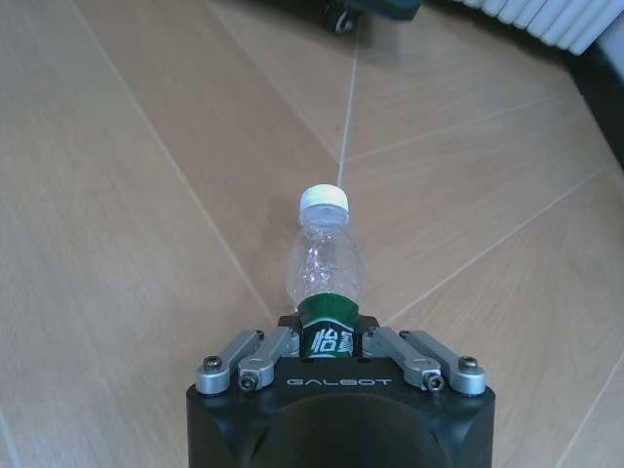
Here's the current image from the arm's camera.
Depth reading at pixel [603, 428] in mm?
Approximately 323 mm.
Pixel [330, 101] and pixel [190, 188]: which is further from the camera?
Pixel [330, 101] lies farther out.
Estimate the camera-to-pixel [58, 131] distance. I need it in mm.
That's 292 mm.
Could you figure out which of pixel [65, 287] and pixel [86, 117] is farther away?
pixel [86, 117]
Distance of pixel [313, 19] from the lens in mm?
503 mm.
